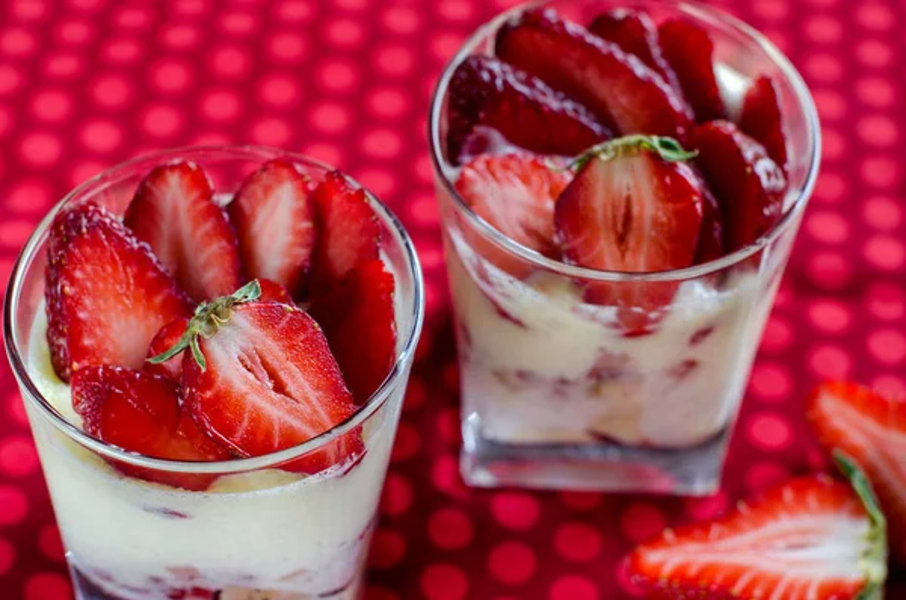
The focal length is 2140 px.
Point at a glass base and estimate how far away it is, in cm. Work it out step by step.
Location: (592, 466)
Opposite edges: (459, 463), (719, 469)
Span in the image = √((719 - 459)² + (469 - 463)²) = 260 px
Actual span ≈ 5.4 cm
Distance from the camera = focal length · actual span / span in the image = 2140 · 5.4 / 260 = 44.4 cm
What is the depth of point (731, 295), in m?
0.392
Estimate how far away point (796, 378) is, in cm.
46.0
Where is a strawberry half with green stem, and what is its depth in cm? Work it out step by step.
Location: (263, 380)
Opposite edges: (194, 316), (349, 457)
Span in the image = √((349 - 194)² + (457 - 316)²) = 210 px
Actual span ≈ 3.4 cm
Distance from the camera = focal length · actual span / span in the image = 2140 · 3.4 / 210 = 34.6 cm
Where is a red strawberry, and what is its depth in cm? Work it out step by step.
Location: (594, 74)
Opposite edges: (506, 24), (687, 127)
Span in the image = √((687 - 506)² + (127 - 24)²) = 208 px
Actual span ≈ 4.0 cm
Distance from the camera = focal length · actual span / span in the image = 2140 · 4.0 / 208 = 41.2 cm
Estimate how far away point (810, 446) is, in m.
0.450
